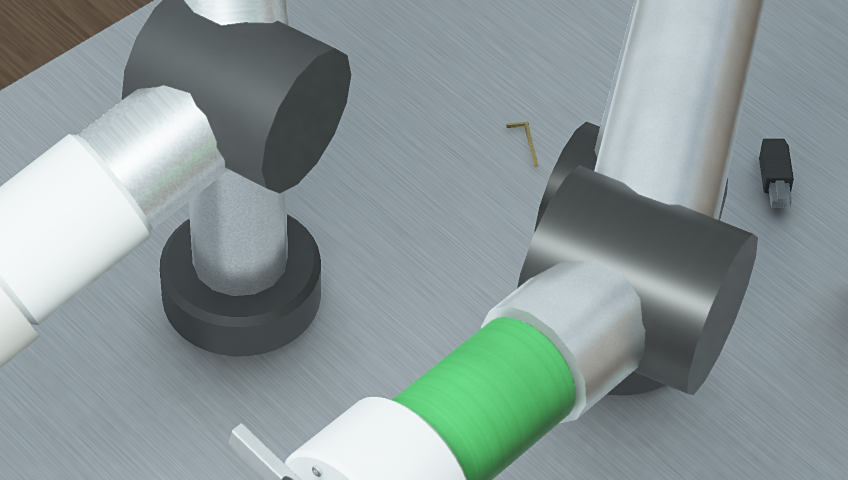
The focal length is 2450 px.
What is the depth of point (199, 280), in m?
1.40
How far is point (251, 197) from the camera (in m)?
1.33
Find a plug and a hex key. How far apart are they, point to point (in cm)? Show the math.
Plug: at (776, 171), depth ≈ 149.4 cm
Hex key: at (528, 138), depth ≈ 152.3 cm
Gap in the image plane ≈ 15.1 cm
Depth gap = 152.3 - 149.4 = 2.9 cm
Straight-line distance = sqrt(gap in the image plane^2 + depth gap^2) = sqrt(15.1^2 + 2.9^2) = 15.4 cm
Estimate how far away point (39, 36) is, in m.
2.86
